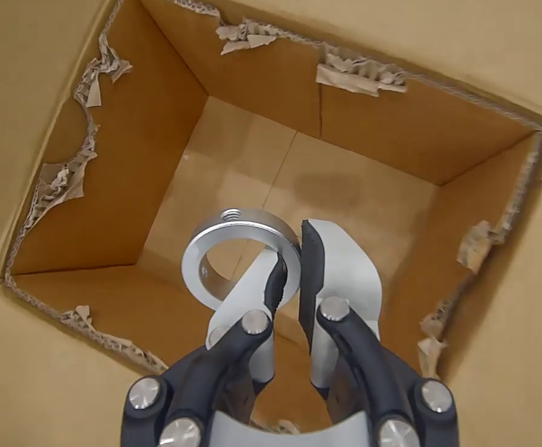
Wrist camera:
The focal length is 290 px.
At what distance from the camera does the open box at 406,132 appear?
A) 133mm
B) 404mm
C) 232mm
C

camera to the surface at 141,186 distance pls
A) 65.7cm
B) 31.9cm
B

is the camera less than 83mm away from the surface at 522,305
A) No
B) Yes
A

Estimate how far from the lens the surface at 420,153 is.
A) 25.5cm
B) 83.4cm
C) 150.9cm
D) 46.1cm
A

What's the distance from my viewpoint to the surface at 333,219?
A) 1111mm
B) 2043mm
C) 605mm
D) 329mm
D

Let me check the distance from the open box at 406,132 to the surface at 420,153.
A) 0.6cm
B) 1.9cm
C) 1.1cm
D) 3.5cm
D

